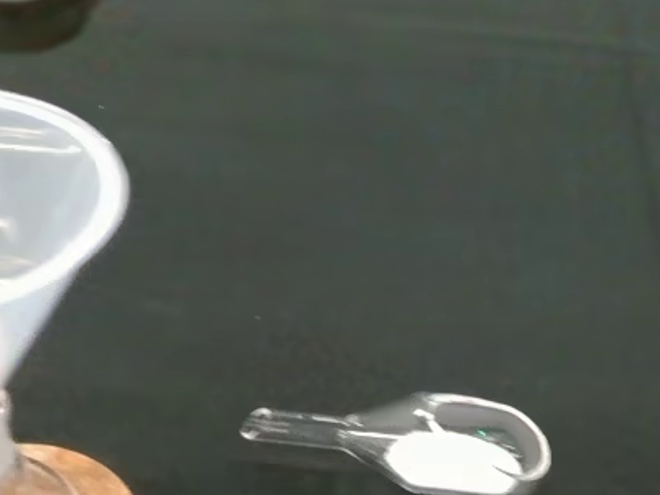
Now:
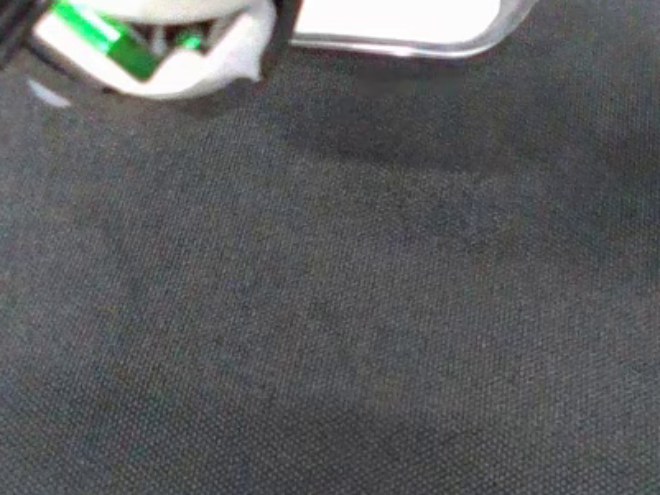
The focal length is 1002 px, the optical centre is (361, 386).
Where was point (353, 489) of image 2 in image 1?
out of view
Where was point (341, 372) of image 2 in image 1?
out of view
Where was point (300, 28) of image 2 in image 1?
[422, 484]
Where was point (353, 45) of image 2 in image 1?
[447, 491]
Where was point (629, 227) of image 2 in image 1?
out of view
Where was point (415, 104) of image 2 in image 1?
out of view
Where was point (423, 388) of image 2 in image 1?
out of view
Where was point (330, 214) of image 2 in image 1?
out of view
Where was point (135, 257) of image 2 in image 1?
out of view
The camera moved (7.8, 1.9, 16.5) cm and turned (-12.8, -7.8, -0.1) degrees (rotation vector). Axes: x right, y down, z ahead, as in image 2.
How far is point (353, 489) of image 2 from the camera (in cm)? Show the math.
Match in image 1: out of view, so can't triangulate
Depth ≈ 13.8 cm
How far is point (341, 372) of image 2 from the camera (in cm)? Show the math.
Match in image 1: out of view, so can't triangulate
Depth ≈ 14.7 cm
